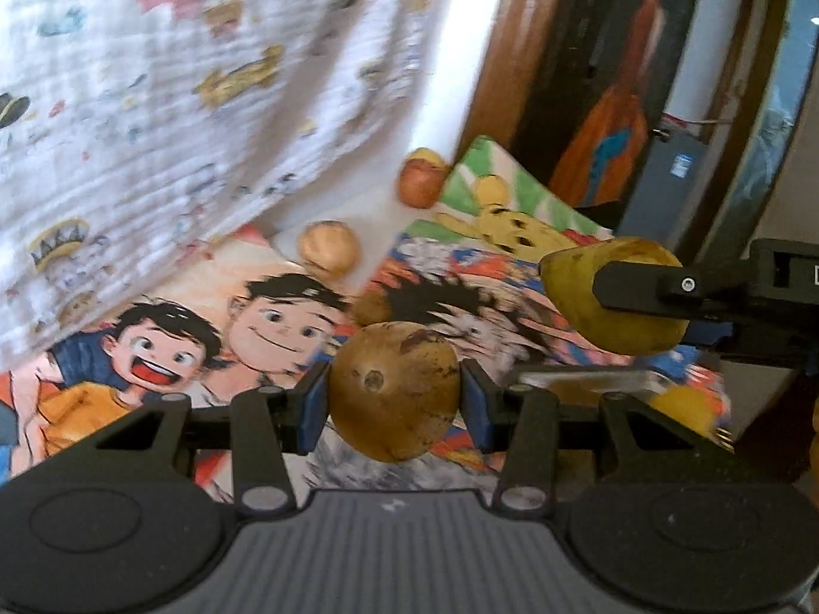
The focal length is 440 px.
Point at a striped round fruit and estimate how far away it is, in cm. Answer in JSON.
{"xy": [329, 247], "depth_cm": 35.2}
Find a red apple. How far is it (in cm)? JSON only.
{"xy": [421, 184], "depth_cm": 54.2}
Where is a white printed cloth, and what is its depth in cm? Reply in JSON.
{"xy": [153, 59], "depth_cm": 17.5}
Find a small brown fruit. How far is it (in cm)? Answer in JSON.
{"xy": [372, 309], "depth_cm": 35.2}
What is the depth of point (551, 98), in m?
0.752
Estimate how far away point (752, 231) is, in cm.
125.9
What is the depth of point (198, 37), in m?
0.193
